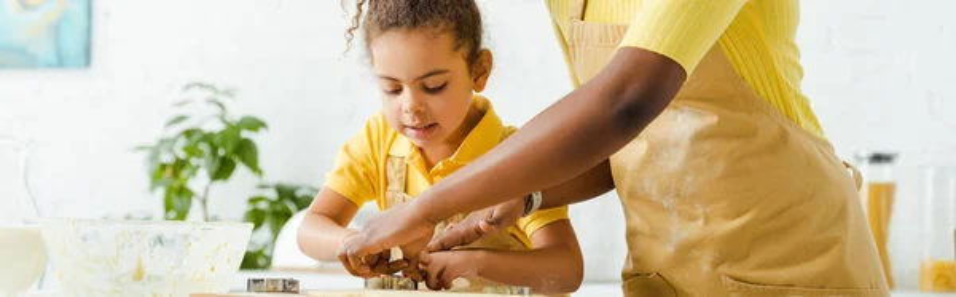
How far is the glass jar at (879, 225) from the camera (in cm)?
283.2
